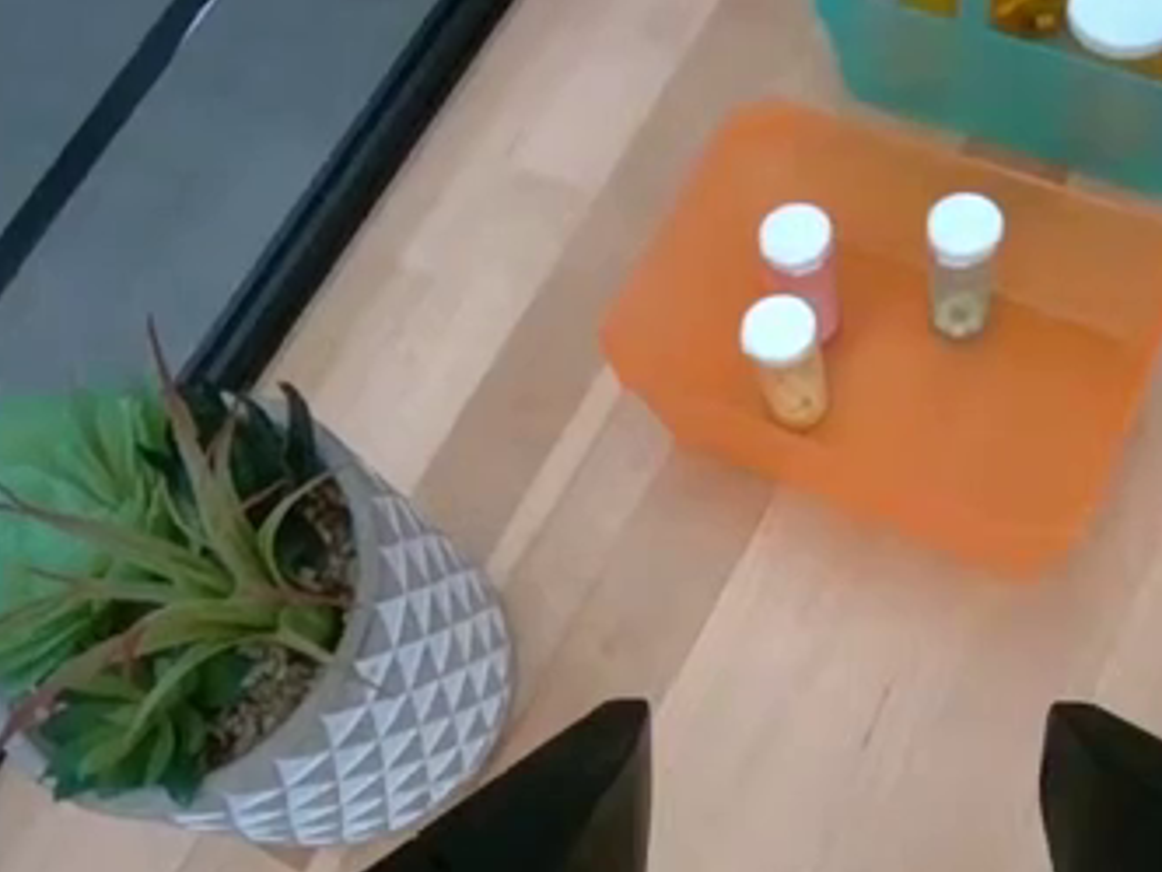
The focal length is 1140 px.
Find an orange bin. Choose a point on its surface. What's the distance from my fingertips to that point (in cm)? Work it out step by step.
Where the fingertips would meet: pixel (846, 772), depth ≈ 11.0 cm
Orange bin: pixel (960, 453), depth ≈ 44.5 cm
Forward = object depth − fingertip depth = 44.5 − 11.0 = 33.5 cm
Right of the fingertips ≈ 7.6 cm
Down from the fingertips ≈ -6.6 cm
Distance = √(forward² + right² + down²) = √(33.5² + 7.6² + (-6.6)²) = 35.0 cm
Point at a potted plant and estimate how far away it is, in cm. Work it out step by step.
Pixel: (208, 604)
Edge pixels: (46, 782), (356, 459)
Size in pixels = √((356 − 46)² + (782 − 459)²) = 448 px
Physical size ≈ 12.4 cm
Depth = focal length × physical size ÷ size in pixels = 1140 × 12.4 ÷ 448 = 31.6 cm
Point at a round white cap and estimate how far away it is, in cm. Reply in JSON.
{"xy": [960, 218], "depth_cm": 40.5}
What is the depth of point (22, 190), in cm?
174.5
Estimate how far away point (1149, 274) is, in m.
0.413
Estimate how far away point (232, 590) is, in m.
0.304
